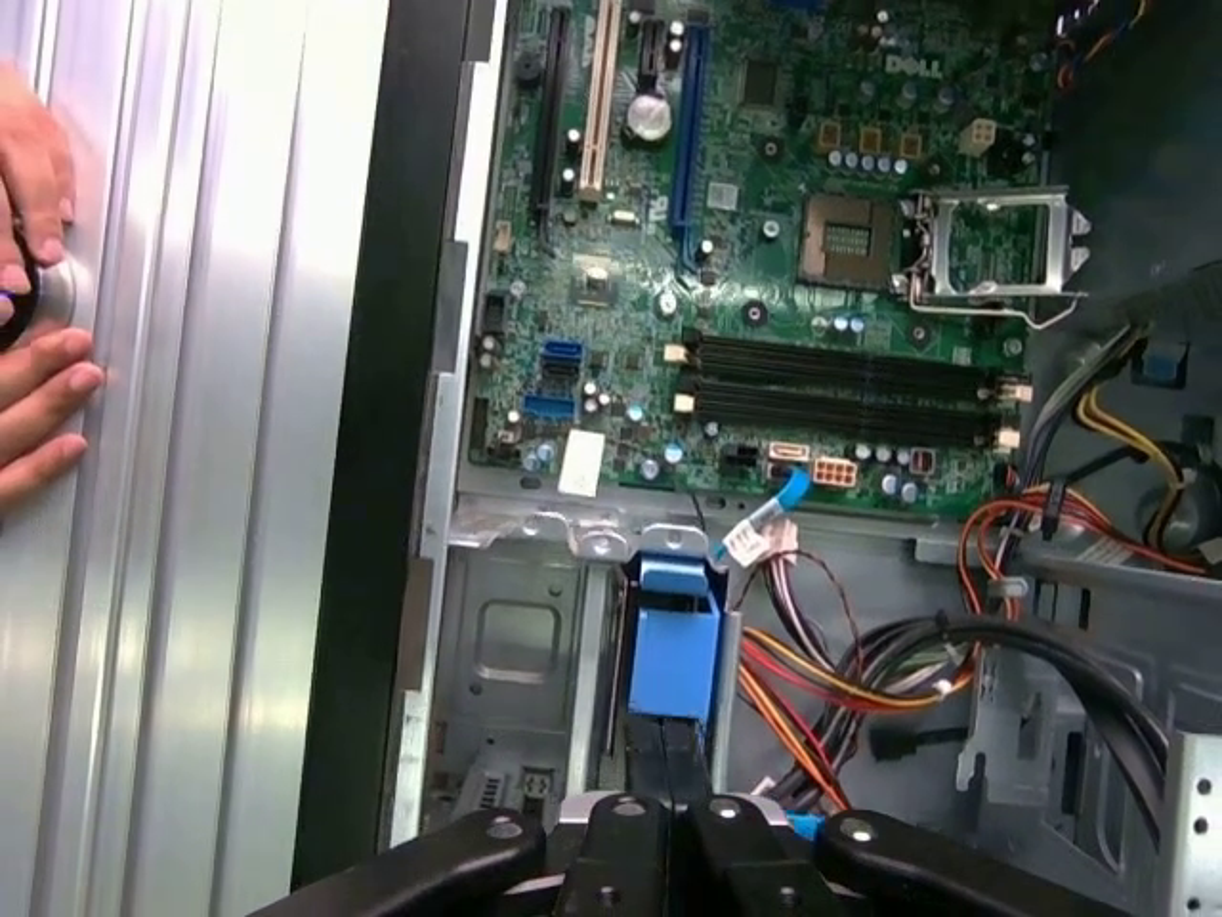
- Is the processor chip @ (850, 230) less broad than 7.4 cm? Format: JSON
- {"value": true}
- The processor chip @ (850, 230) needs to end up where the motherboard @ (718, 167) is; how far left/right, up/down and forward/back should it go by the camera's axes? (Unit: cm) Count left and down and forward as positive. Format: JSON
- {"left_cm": 5.9, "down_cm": -2.8, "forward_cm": -0.1}
